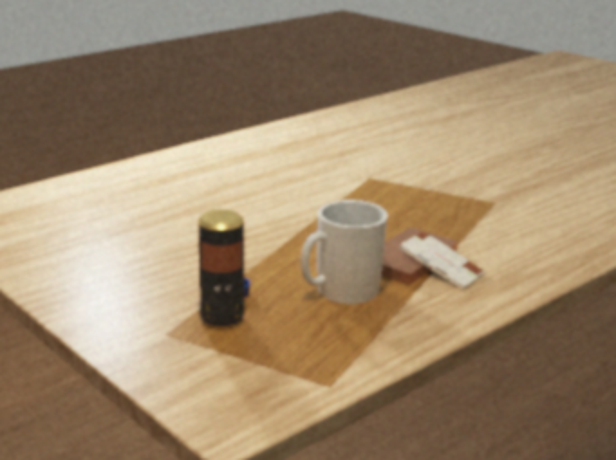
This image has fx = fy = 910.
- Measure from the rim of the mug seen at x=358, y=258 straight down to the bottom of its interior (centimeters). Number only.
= 10
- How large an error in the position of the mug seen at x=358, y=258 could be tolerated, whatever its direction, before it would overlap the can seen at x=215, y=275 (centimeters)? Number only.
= 8
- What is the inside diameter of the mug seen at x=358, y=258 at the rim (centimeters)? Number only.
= 8
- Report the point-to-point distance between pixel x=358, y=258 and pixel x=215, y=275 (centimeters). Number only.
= 18
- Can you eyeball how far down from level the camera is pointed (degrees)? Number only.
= 24
